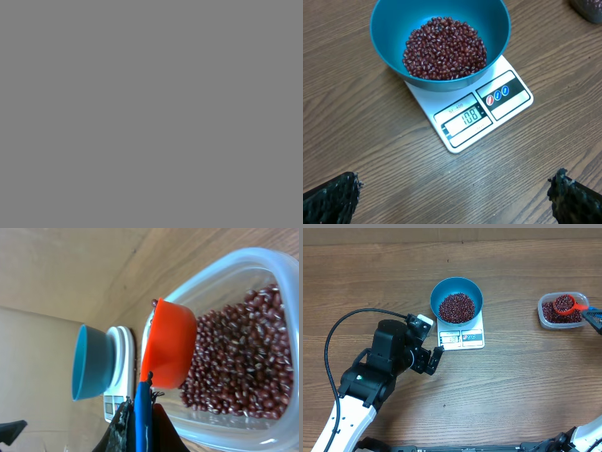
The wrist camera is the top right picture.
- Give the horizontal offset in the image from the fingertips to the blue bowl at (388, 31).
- That's 3.6 in to the left.
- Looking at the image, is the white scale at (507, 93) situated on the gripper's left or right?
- Looks like right.
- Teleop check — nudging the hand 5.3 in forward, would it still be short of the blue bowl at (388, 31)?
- Yes
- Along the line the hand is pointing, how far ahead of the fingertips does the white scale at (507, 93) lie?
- Around 8.5 in to go.
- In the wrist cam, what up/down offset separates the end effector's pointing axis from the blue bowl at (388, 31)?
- Moving 2.0 in up aligns it.
